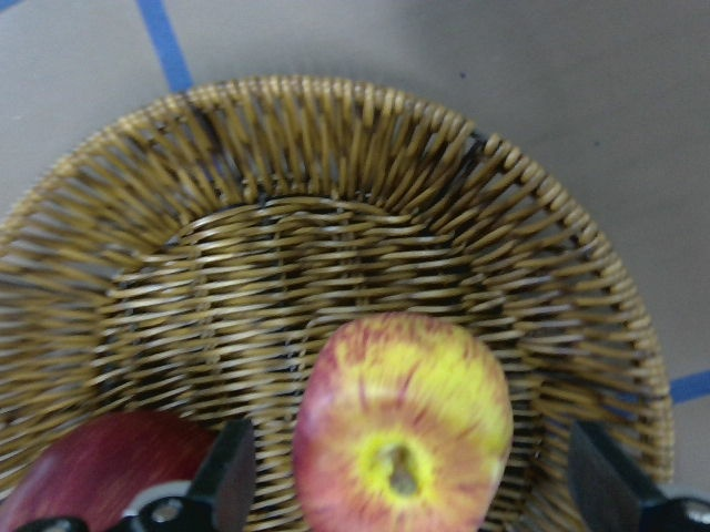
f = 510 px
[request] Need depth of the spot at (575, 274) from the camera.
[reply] Roughly 15.5 centimeters
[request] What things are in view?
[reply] A round wicker basket, a red and yellow apple, a dark red fruit, blue lines on a grey surface, and two dark gripper fingers.
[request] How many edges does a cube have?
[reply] Twelve edges.
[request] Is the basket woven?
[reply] Yes, it's woven.
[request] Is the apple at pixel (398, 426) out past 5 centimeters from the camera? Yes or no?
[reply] Yes
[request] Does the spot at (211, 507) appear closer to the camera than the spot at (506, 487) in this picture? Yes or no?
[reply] Yes
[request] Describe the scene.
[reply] A camera looks down into a round brown wicker basket on a grey surface marked with blue lines. A red and yellow apple sits in the basket with a dark red fruit to its left, partly cut off by the frame. Two dark gripper fingers reach in from the bottom edge, on either side of the apple.
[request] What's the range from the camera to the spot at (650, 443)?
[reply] Roughly 15.1 centimeters
